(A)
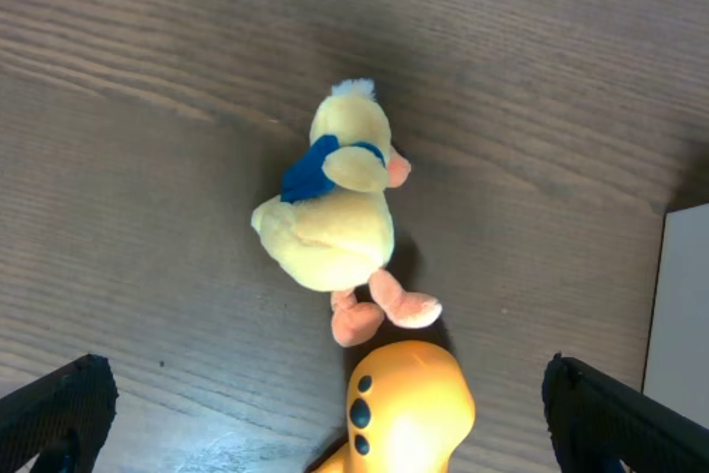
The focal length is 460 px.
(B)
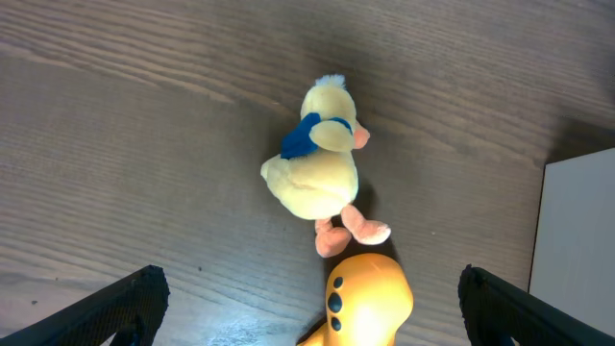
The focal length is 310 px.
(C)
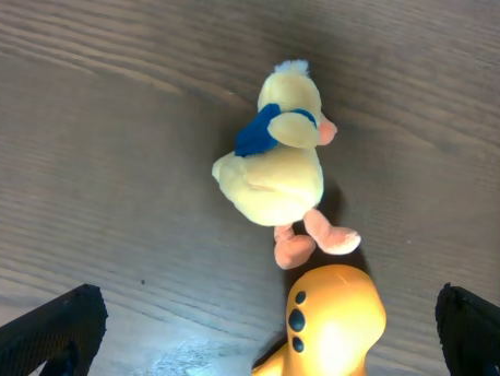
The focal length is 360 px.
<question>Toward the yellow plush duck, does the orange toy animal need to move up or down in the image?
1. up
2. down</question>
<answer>1</answer>
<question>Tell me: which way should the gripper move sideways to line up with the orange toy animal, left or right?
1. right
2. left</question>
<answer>1</answer>
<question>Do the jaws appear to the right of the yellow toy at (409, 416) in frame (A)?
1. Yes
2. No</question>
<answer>2</answer>
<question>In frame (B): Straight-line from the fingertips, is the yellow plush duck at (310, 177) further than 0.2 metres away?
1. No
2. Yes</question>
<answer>1</answer>
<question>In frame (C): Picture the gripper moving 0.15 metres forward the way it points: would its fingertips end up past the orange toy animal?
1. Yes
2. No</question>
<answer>1</answer>
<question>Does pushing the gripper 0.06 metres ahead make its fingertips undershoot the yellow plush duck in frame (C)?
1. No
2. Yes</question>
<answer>2</answer>
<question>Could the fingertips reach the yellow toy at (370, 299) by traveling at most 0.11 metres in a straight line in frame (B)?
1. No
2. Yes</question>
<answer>1</answer>
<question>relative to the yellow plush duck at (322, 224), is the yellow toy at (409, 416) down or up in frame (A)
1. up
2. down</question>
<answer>2</answer>
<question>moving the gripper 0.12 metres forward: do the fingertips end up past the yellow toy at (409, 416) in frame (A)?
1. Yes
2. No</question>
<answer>1</answer>
